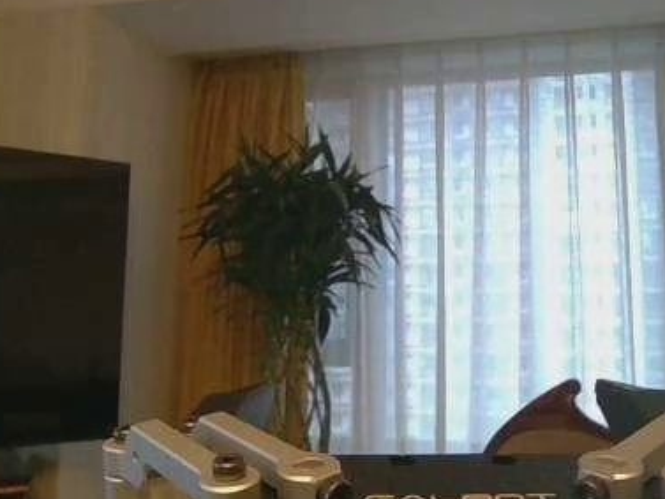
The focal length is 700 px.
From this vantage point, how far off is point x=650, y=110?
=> 279.7 cm
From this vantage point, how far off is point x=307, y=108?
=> 326.1 cm
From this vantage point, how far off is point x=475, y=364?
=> 290.7 cm
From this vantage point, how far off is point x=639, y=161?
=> 278.9 cm
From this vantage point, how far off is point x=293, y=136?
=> 310.0 cm
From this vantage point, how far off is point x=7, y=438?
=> 219.6 cm
